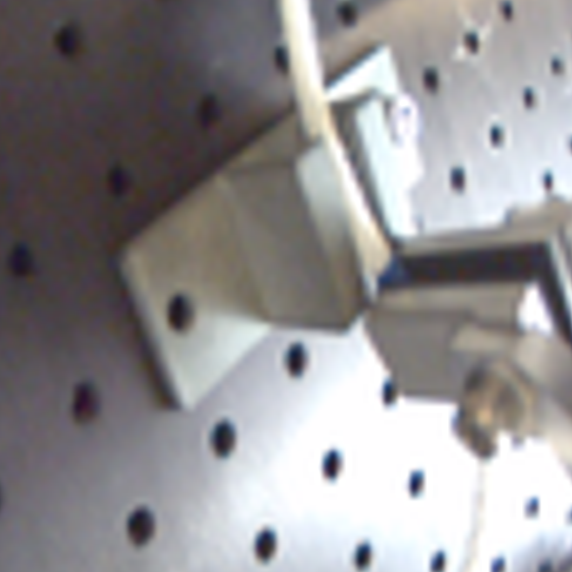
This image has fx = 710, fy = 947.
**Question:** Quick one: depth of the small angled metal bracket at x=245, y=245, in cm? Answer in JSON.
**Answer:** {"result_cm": 15.5}

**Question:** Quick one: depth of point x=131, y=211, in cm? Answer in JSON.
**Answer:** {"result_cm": 14.2}

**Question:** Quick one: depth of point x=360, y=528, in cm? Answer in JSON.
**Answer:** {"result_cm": 18.7}

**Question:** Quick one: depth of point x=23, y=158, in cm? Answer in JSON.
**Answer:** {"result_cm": 12.8}

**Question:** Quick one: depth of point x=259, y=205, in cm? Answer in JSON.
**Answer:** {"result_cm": 14.6}

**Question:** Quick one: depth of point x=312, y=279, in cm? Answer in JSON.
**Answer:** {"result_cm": 14.3}

